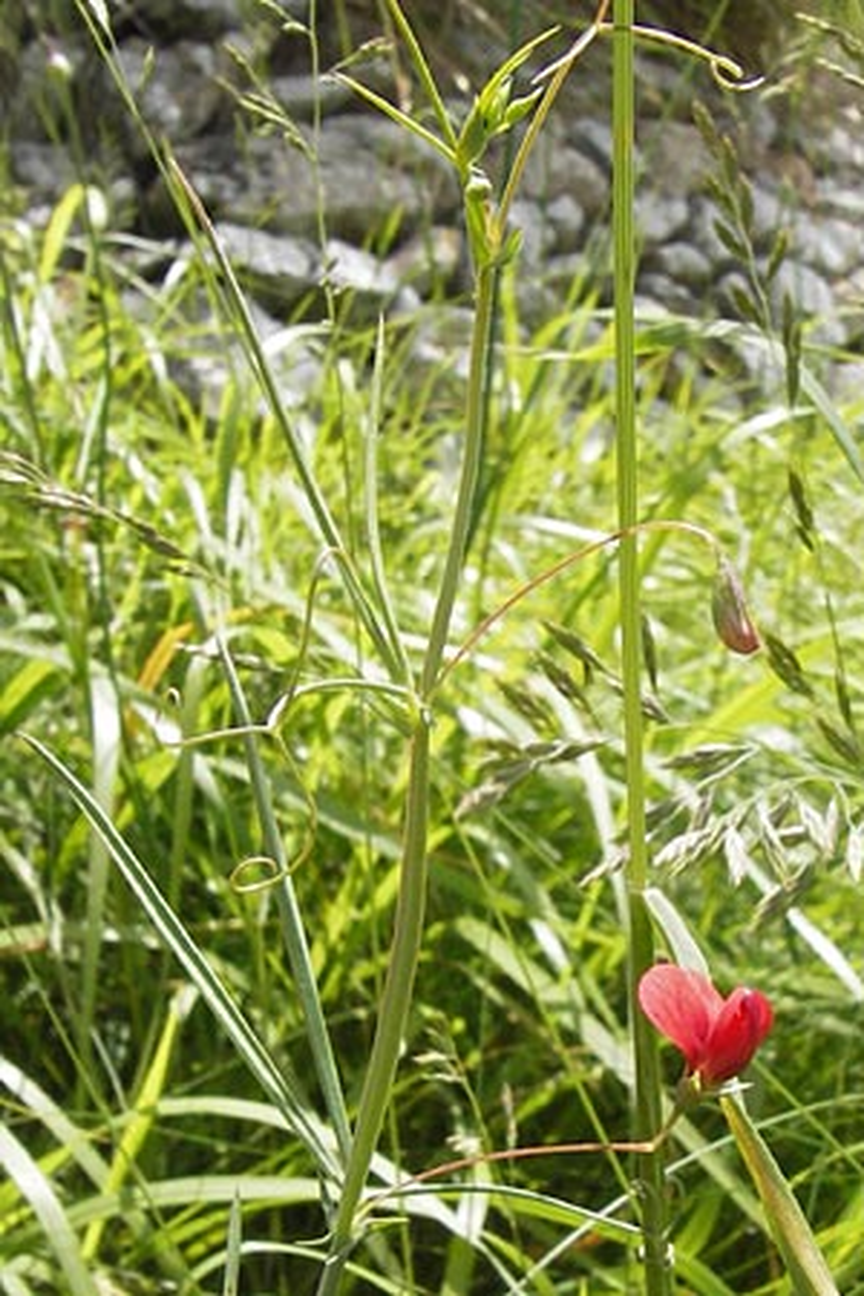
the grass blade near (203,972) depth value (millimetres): 398
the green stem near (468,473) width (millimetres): 2
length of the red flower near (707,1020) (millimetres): 16
